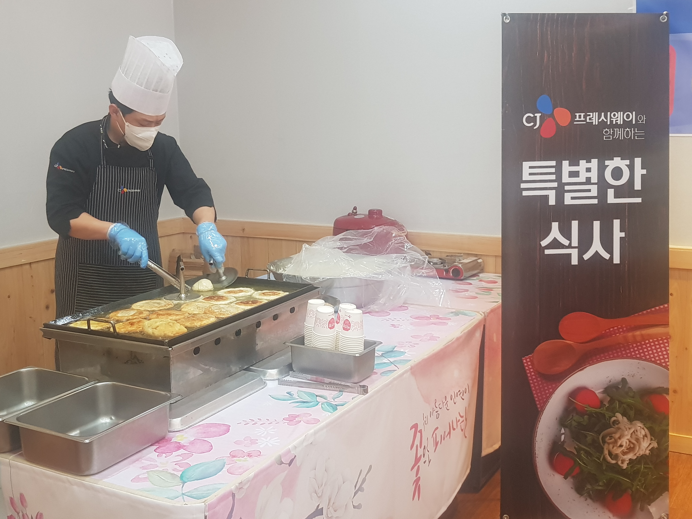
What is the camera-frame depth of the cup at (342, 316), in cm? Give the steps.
Edge pixels: (355, 304), (336, 331)
Actual size parallel to the image plane ≈ 9.7 cm
Size in the image = √((355 - 336)² + (331 - 304)²) = 33 px
Focal length ≈ 520 px
Distance = focal length · actual size / size in the image = 520 · 9.7 / 33 = 152.8 cm
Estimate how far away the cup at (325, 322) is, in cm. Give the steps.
Edge pixels: (324, 305), (324, 335)
Actual size parallel to the image plane ≈ 8.6 cm
Size in the image = 335 - 305 = 30 px
Distance = focal length · actual size / size in the image = 520 · 8.6 / 30 = 149.1 cm
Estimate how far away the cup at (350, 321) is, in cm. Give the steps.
Edge pixels: (352, 309), (352, 337)
Actual size parallel to the image plane ≈ 8.1 cm
Size in the image = 337 - 309 = 28 px
Distance = focal length · actual size / size in the image = 520 · 8.1 / 28 = 150.4 cm
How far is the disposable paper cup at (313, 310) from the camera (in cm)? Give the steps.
Edge pixels: (316, 298), (312, 326)
Actual size parallel to the image plane ≈ 8.5 cm
Size in the image = √((316 - 312)² + (326 - 298)²) = 28 px
Distance = focal length · actual size / size in the image = 520 · 8.5 / 28 = 157.9 cm
